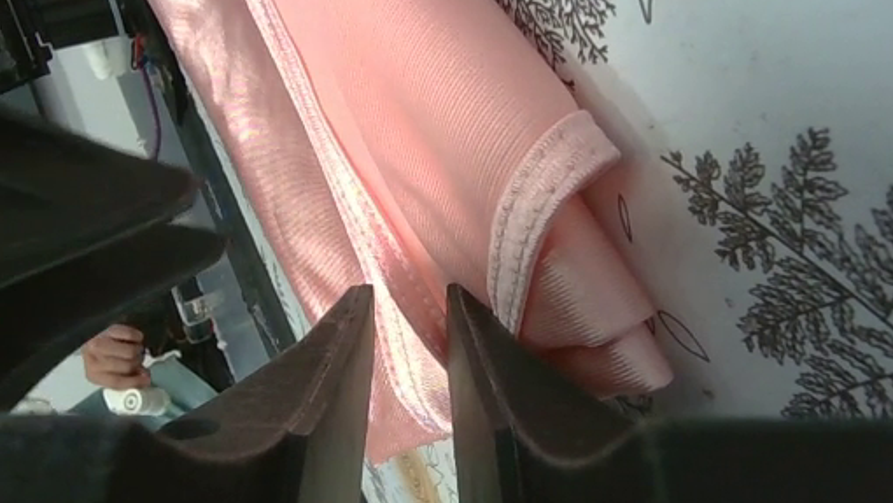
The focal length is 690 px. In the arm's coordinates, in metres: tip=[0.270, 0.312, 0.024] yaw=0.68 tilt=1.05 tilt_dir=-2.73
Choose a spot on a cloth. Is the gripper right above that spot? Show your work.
Cloth: at (410, 151)
Where the gripper would land: (437, 290)
Gap right in the picture ≈ -0.002 m
Gap up in the picture ≈ 0.035 m
Picture right, in the arm's axes = (cos(yaw), sin(yaw)) = (cos(0.68), sin(0.68)) = (0.778, 0.629)
Picture up, in the arm's axes = (-sin(yaw), cos(yaw)) = (-0.629, 0.778)
Move = gap right * picture right + gap up * picture up = -0.002 * (0.778, 0.629) + 0.035 * (-0.629, 0.778) = (-0.024, 0.026) m
Target = tip + move = (0.270, 0.312) + (-0.024, 0.026) = (0.246, 0.338) m
Length of the move = sqrt((-0.024)^2 + 0.026^2) = 0.035 m
Lined up (within 0.02 m)? 0.035 >= 0.02, so no
